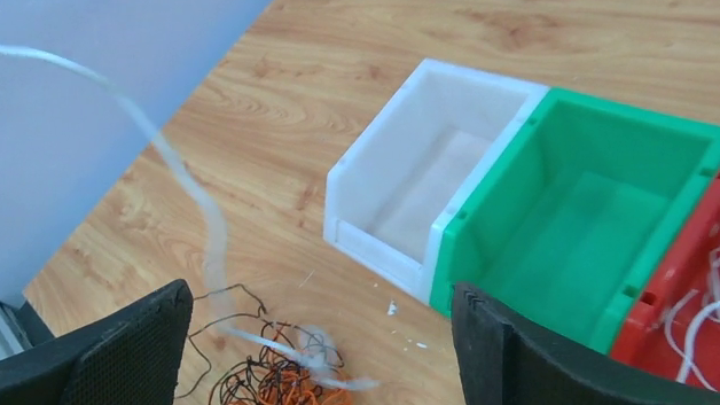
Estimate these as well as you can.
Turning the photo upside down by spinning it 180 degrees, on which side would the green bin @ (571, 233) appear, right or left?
Left
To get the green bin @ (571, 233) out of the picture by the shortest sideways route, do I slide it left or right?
Right
